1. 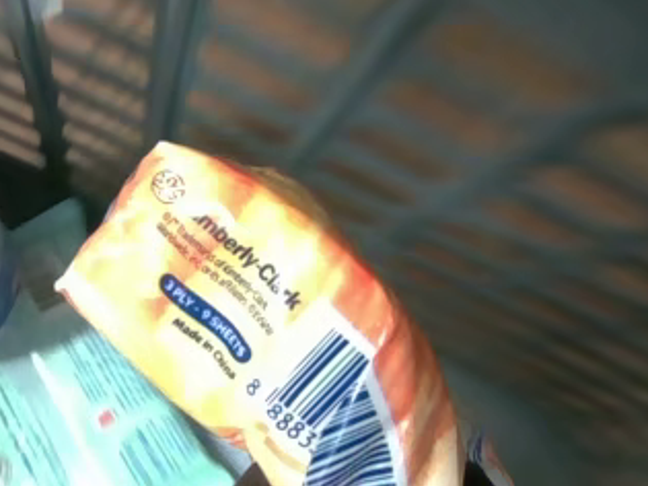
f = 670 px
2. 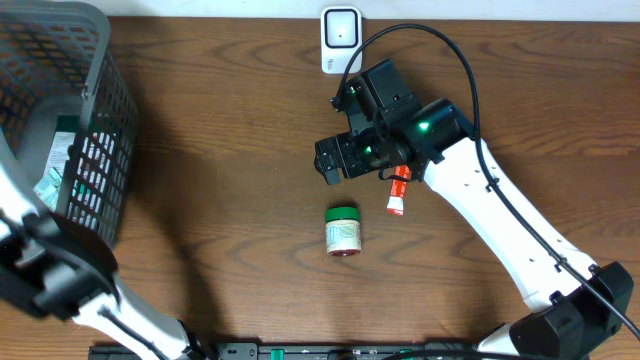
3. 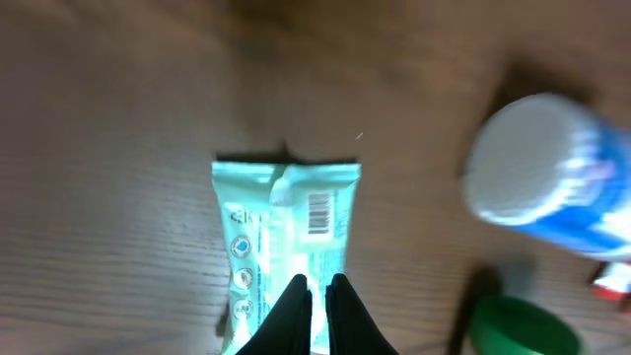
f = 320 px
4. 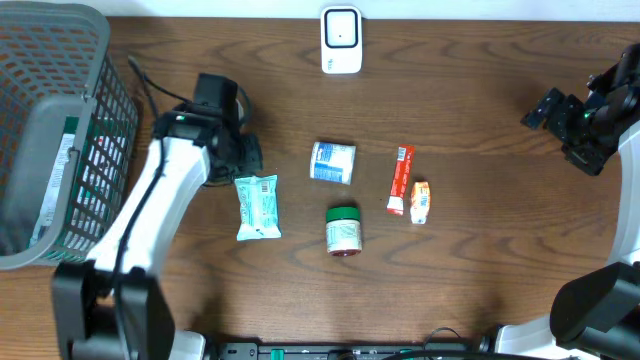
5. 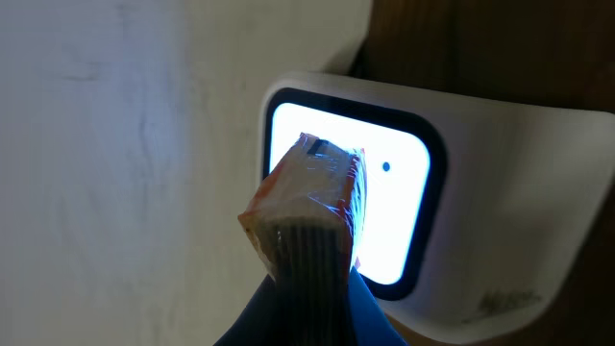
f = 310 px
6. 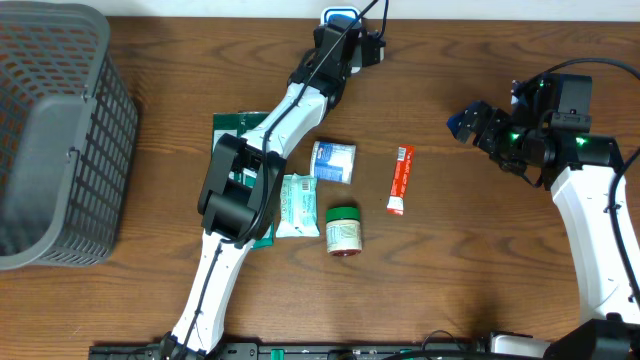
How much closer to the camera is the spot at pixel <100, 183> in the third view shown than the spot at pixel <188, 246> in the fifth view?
0.035 m
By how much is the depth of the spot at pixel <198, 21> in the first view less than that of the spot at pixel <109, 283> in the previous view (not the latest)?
0.066 m
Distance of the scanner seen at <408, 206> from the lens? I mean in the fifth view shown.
roughly 0.106 m
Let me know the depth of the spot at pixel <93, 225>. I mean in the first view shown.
roughly 0.284 m
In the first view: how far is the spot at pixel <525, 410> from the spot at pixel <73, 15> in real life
roughly 0.259 m
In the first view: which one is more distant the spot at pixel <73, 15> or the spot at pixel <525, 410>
the spot at pixel <525, 410>
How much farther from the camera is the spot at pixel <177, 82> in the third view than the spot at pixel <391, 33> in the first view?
0.062 m
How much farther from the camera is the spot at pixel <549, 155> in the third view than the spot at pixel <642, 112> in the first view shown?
0.053 m
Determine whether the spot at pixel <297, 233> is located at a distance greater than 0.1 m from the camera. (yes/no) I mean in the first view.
no
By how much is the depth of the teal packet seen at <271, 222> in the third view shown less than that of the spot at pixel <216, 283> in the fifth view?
0.050 m
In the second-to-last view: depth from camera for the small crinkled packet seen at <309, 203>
roughly 0.072 m
